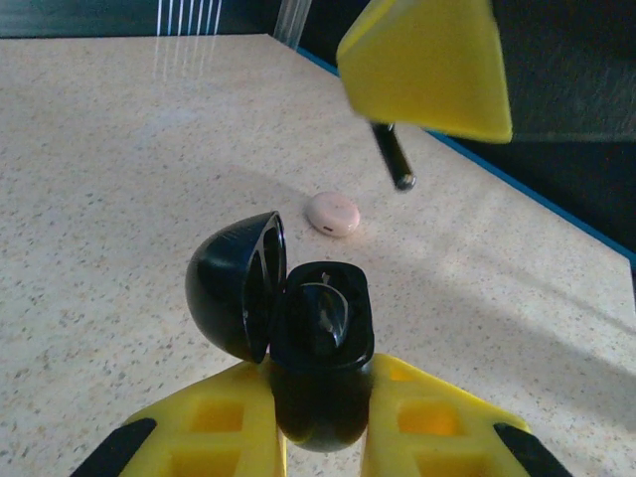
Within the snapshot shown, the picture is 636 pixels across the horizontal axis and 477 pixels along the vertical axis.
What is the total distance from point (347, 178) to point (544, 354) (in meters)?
0.26

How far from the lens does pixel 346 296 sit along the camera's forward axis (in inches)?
3.48

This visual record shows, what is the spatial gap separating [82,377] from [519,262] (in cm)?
42.3

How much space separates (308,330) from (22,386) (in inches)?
7.69

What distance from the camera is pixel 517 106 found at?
76mm

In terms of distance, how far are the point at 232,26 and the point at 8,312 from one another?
1.944 ft

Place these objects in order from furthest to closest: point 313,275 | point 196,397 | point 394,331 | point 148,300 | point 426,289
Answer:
point 426,289, point 394,331, point 148,300, point 313,275, point 196,397

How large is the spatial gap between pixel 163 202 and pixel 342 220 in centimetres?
15.1

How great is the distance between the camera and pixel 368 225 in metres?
0.39

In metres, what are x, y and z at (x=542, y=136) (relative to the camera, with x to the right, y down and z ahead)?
(0.047, -0.021, 0.080)

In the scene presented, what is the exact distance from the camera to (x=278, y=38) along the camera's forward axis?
0.74m

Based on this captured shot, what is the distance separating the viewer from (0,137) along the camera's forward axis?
0.30 metres

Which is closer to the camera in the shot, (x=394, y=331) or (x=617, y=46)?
(x=617, y=46)

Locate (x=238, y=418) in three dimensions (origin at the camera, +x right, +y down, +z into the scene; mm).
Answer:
(-14, 31, 67)

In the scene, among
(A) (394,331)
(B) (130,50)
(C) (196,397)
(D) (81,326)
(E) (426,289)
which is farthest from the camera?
(B) (130,50)

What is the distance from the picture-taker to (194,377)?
220mm

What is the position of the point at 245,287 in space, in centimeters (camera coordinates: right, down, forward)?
(-1.2, 0.9, 6.7)

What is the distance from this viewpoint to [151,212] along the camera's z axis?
300mm

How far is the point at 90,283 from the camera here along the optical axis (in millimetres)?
239

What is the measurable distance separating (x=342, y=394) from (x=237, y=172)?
0.33 metres

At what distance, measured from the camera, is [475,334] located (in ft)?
1.06

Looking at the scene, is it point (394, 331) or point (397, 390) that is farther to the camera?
point (394, 331)
